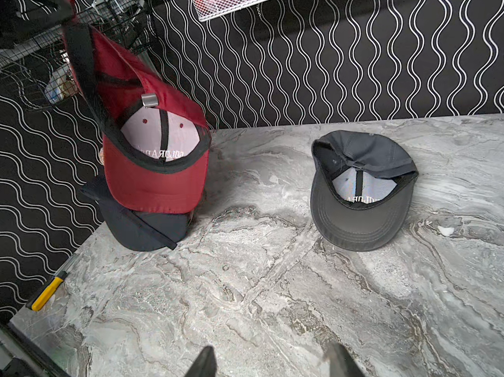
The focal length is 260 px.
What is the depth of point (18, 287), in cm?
64.9
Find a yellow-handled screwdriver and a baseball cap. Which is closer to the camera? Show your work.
Yellow-handled screwdriver: pixel (37, 302), depth ≈ 57.2 cm
Baseball cap: pixel (365, 169), depth ≈ 52.0 cm
Comparison: 52.0 < 57.2
Closer to the camera: baseball cap
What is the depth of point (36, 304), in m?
0.57
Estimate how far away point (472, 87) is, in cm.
55.6
